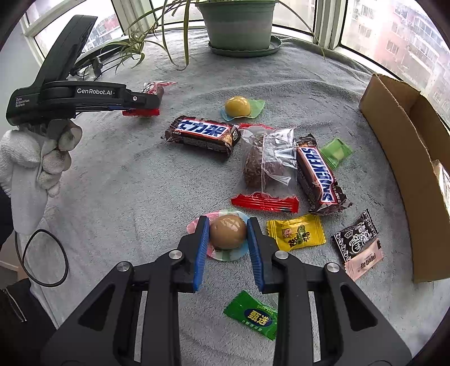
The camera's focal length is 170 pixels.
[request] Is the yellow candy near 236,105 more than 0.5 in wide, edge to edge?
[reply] Yes
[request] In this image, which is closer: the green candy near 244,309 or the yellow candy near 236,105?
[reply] The green candy
